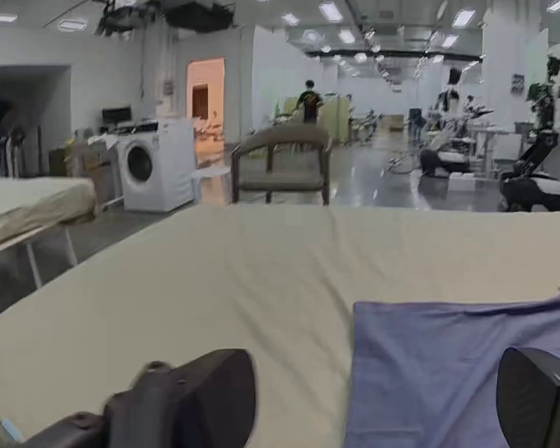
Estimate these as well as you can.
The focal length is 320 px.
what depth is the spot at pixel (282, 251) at About 0.866 metres from the camera.
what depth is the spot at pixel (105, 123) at About 6.799 metres from the camera.
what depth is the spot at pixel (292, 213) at About 1.197 metres from the camera.
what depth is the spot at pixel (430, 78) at About 6.909 metres from the camera.
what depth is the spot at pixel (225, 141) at About 7.866 metres from the camera.
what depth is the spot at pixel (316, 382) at About 0.418 metres from the camera.
